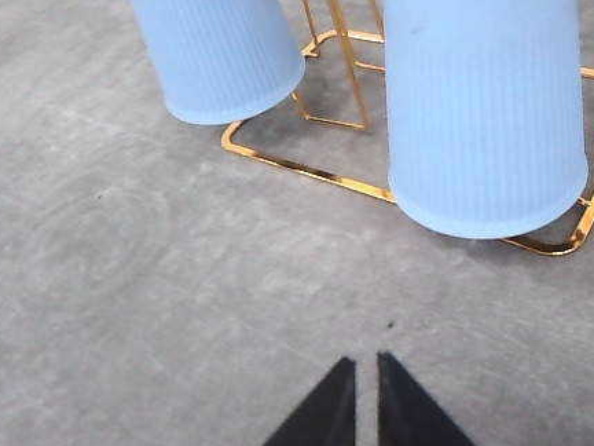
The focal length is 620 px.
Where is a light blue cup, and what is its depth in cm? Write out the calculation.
Pixel: (488, 164)
Edges: (387, 70), (580, 64)
Size in pixels = √((580 − 387)² + (70 − 64)²) = 193 px
True size ≈ 6.7 cm
Depth = focal length × true size / size in pixels = 620 × 6.7 / 193 = 21.5 cm
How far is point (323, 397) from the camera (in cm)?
10.5
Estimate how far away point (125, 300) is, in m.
0.32
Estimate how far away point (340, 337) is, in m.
0.28
